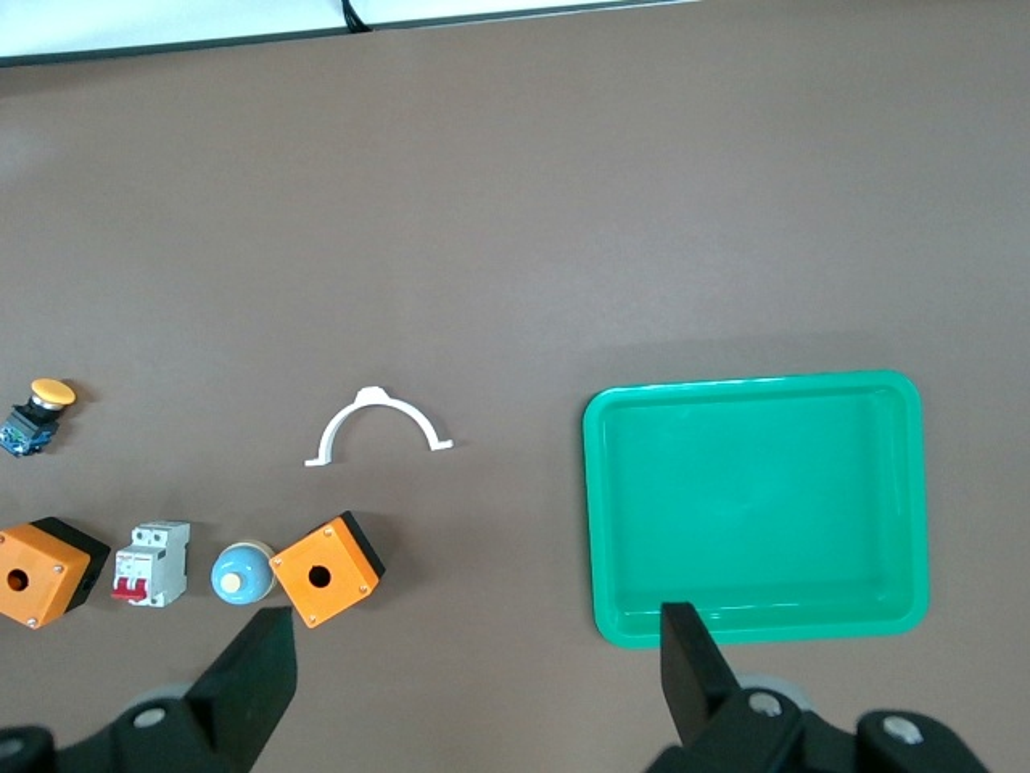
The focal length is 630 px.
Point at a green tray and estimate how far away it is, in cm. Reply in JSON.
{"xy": [760, 500], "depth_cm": 63.8}
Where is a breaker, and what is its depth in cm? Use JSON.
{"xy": [152, 564], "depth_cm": 59.4}
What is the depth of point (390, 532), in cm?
65.1
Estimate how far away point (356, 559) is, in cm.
59.2
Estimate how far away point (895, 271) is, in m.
0.628
